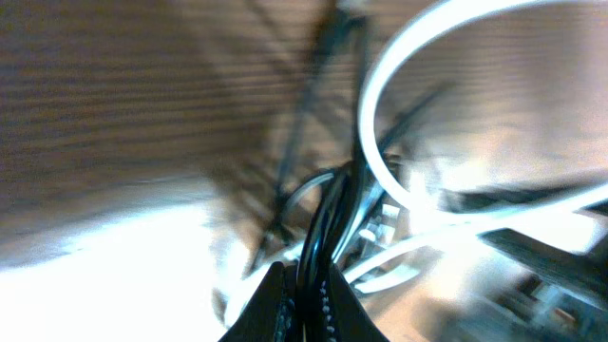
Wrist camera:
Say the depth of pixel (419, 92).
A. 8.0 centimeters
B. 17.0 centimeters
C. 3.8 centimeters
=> B. 17.0 centimeters
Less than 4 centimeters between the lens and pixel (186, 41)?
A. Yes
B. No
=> B. No
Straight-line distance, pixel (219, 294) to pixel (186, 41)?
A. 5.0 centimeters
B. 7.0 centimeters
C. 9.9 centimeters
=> C. 9.9 centimeters
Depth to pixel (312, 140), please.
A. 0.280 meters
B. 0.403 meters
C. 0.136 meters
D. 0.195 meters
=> C. 0.136 meters
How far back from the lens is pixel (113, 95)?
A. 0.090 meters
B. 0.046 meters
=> A. 0.090 meters
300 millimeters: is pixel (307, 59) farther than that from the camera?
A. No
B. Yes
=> A. No
